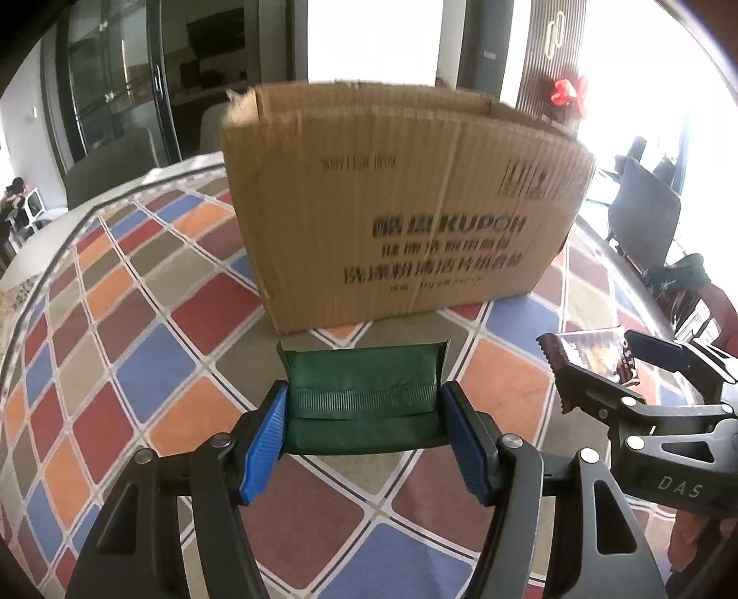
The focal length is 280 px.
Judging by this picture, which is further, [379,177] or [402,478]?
[402,478]

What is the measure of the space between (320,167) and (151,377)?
0.646ft

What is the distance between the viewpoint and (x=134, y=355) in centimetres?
18.2

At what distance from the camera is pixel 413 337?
207 mm

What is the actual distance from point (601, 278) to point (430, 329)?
0.264m

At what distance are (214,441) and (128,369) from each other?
187mm

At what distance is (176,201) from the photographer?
348mm

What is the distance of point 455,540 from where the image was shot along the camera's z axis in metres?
0.118

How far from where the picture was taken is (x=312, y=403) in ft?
0.372

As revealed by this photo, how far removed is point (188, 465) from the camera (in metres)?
0.062

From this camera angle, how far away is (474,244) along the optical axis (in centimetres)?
16.7

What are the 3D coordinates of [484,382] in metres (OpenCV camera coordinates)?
(0.084, 0.049, 0.185)

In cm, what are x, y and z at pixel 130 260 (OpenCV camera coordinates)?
(-29.5, -6.7, 26.0)

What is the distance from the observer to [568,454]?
0.477 feet

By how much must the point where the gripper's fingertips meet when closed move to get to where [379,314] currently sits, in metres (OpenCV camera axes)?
(0.010, -0.034, 0.077)

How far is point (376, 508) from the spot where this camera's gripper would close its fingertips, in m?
0.075

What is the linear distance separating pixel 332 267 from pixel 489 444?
0.401 feet

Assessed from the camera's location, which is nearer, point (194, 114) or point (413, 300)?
point (413, 300)

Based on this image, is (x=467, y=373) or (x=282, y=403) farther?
(x=467, y=373)

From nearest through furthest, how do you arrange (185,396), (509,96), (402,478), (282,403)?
(282,403)
(402,478)
(185,396)
(509,96)

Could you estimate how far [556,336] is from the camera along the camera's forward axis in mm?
133

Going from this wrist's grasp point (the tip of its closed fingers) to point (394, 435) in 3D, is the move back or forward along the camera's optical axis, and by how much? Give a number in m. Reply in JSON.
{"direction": "back", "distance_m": 0.020}

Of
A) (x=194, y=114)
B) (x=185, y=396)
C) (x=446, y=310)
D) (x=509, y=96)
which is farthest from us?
(x=194, y=114)

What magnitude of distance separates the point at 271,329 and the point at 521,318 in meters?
0.209

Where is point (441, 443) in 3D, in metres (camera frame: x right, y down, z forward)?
(0.033, 0.056, 0.110)

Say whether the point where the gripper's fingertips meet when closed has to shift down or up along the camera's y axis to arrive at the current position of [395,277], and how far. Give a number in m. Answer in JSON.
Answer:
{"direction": "up", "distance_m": 0.057}

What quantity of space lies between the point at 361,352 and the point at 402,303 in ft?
0.272
